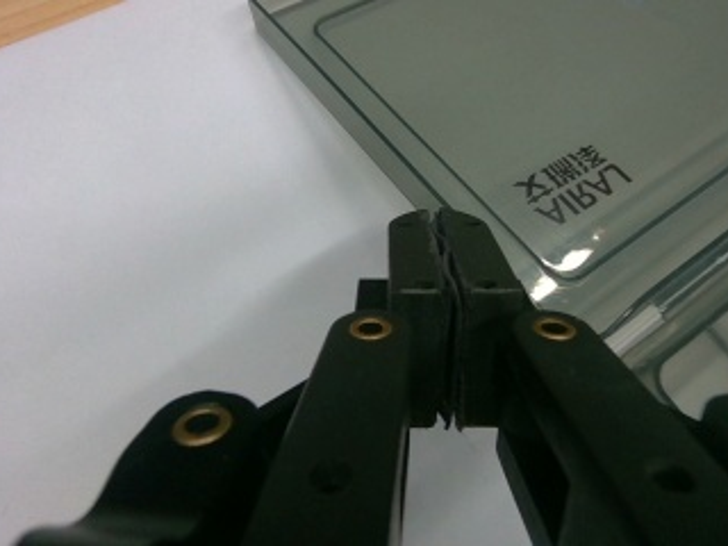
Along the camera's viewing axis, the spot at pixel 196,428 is 6.2 cm out.
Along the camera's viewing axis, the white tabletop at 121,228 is 12.8 cm out.
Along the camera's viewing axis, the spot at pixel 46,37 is 14.8 cm out.
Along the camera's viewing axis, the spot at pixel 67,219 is 12.8 cm out.
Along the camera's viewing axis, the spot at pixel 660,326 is 8.4 cm out.
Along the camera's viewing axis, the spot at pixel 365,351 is 7.3 cm out.
